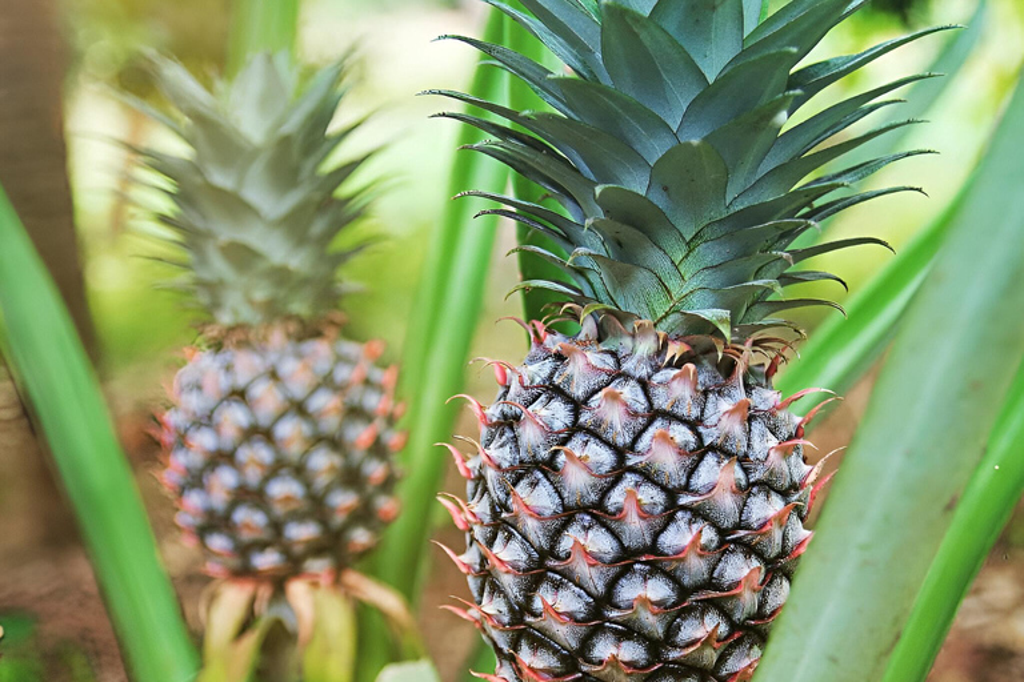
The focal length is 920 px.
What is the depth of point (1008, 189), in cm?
19.3
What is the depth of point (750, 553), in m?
0.25
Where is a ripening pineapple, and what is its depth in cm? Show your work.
Pixel: (270, 329)
Edges: (250, 61), (294, 573)
Span in the image = √((294 − 250)² + (573 − 61)²) = 514 px
Physical span ≈ 22.5 cm
Depth = focal length × physical span ÷ span in the image = 920 × 22.5 ÷ 514 = 40.3 cm
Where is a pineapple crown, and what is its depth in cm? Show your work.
Pixel: (255, 189)
Edges: (250, 59), (274, 320)
Span in the image = √((274 − 250)² + (320 − 59)²) = 262 px
Physical span ≈ 11.6 cm
Depth = focal length × physical span ÷ span in the image = 920 × 11.6 ÷ 262 = 40.7 cm
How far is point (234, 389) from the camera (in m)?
0.40
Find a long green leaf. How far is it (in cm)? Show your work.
Pixel: (864, 321)
Edges: (795, 409), (963, 193)
Span in the image = √((963 − 795)² + (409 − 193)²) = 274 px
Physical span ≈ 10.2 cm
Depth = focal length × physical span ÷ span in the image = 920 × 10.2 ÷ 274 = 34.2 cm
